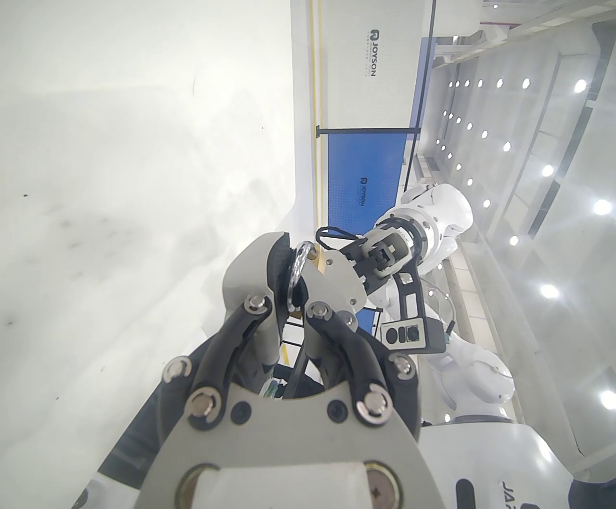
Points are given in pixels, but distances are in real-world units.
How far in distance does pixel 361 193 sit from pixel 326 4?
2.006 metres

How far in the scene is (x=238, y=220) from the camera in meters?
0.407

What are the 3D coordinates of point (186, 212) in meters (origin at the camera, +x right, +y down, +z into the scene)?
(-0.140, -0.052, 0.282)

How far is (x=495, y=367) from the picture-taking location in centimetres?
45.1

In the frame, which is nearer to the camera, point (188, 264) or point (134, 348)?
point (134, 348)

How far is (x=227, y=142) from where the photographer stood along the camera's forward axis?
33.8 cm

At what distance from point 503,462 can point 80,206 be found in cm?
58.2

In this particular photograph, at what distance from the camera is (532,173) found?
199.52 inches

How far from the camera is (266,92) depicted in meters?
0.419

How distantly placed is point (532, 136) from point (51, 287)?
26.714 ft

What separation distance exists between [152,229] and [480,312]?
8039 mm

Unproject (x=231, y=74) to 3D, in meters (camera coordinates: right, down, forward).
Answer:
(-0.096, -0.255, 0.316)

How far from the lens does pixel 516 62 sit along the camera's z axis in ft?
18.025

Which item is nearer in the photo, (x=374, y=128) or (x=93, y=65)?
(x=93, y=65)

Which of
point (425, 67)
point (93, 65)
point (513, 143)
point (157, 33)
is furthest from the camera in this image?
point (513, 143)

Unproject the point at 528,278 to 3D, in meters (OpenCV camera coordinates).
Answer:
(5.288, 0.546, 4.993)

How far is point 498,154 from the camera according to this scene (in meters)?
6.164

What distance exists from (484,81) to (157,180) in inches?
413.35

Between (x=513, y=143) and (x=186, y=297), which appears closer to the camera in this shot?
(x=186, y=297)

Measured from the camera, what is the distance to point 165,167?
0.243 meters

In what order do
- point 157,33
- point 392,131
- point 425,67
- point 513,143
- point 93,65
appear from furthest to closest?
point 513,143, point 392,131, point 425,67, point 157,33, point 93,65

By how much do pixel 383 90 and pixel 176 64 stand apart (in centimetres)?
281.3

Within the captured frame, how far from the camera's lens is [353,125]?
2.674 m
